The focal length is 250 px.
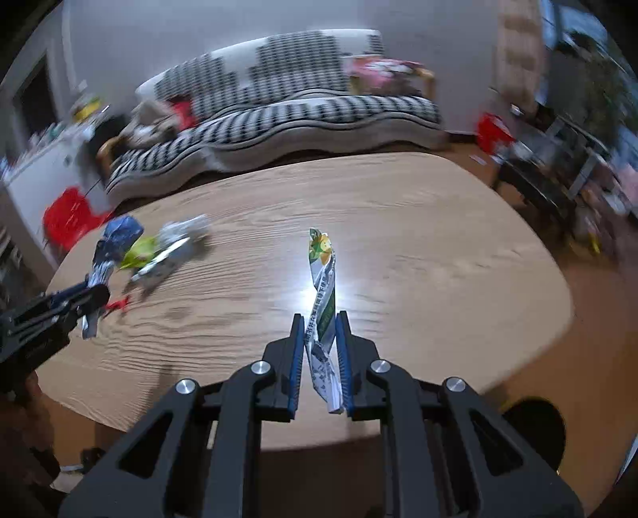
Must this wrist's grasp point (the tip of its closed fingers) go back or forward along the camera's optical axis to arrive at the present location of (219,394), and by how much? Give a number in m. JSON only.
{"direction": "back", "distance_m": 0.061}

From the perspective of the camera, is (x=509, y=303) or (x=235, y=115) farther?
(x=235, y=115)

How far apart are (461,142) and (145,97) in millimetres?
2469

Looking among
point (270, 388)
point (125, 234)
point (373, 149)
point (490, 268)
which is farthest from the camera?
point (373, 149)

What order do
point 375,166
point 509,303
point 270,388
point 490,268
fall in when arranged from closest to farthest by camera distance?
point 270,388, point 509,303, point 490,268, point 375,166

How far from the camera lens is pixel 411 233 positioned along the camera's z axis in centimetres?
33.1

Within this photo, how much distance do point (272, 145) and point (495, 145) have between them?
6.141 feet

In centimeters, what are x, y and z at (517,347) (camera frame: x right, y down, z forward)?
(21.4, 9.3, 18.9)

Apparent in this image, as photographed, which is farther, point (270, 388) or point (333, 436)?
point (333, 436)

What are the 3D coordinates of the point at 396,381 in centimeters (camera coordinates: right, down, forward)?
(2.4, 3.8, 6.8)

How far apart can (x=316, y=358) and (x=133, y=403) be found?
26.0 cm

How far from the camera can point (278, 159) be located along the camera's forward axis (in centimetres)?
91.6

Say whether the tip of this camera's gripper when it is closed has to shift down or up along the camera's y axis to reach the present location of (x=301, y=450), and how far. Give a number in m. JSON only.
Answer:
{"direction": "down", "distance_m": 0.124}

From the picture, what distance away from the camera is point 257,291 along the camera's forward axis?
0.290 m

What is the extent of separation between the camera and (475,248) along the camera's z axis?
0.295 metres

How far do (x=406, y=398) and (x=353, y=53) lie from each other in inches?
63.62

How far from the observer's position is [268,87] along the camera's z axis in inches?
44.04

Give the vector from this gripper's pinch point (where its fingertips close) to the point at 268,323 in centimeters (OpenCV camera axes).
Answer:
(-5.7, 3.1, 12.8)

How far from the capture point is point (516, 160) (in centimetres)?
90.4

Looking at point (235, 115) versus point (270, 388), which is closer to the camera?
point (270, 388)

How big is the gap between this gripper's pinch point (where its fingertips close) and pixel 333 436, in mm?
119

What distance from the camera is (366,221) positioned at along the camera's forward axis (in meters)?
0.360

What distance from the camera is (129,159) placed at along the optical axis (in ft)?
2.887

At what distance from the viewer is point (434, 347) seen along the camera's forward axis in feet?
0.700

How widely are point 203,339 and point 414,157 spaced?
21.77 inches

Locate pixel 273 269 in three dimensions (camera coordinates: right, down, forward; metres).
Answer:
(-0.060, 0.010, 0.313)

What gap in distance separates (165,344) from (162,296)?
84 mm
